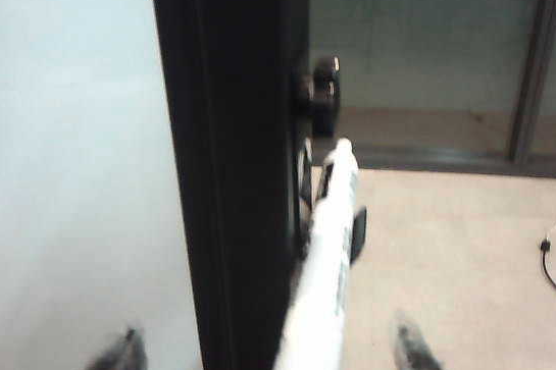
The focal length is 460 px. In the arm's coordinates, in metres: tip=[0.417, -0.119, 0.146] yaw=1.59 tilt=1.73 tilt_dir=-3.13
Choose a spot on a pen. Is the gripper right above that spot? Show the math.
Pen: pixel (322, 289)
Spot straight below the gripper: (270, 366)
Gap right in the picture ≈ 0.010 m
Gap up in the picture ≈ 0.024 m
Picture right, in the arm's axes = (cos(yaw), sin(yaw)) = (cos(1.59), sin(1.59)) = (-0.019, 1.000)
Picture up, in the arm's axes = (-sin(yaw), cos(yaw)) = (-1.000, -0.019)
Move = gap right * picture right + gap up * picture up = 0.010 * (-0.019, 1.000) + 0.024 * (-1.000, -0.019) = (-0.024, 0.010) m
New position = tip + move = (0.417, -0.119) + (-0.024, 0.010) = (0.393, -0.109) m
Distance to move = sqrt((-0.024)^2 + 0.010^2) = 0.026 m
Lined up (within 0.02 m)? 0.026 >= 0.02, so no
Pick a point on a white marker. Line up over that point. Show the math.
White marker: pixel (333, 176)
Spot straight below the gripper: (270, 366)
Gap right in the picture ≈ 0.015 m
Gap up in the picture ≈ 0.082 m
Picture right, in the arm's axes = (cos(yaw), sin(yaw)) = (cos(1.59), sin(1.59)) = (-0.019, 1.000)
Picture up, in the arm's axes = (-sin(yaw), cos(yaw)) = (-1.000, -0.019)
Move = gap right * picture right + gap up * picture up = 0.015 * (-0.019, 1.000) + 0.082 * (-1.000, -0.019) = (-0.082, 0.013) m
New position = tip + move = (0.417, -0.119) + (-0.082, 0.013) = (0.335, -0.106) m
Distance to move = sqrt((-0.082)^2 + 0.013^2) = 0.083 m
Lined up before the move (within 0.02 m)? 0.083 >= 0.02, so no
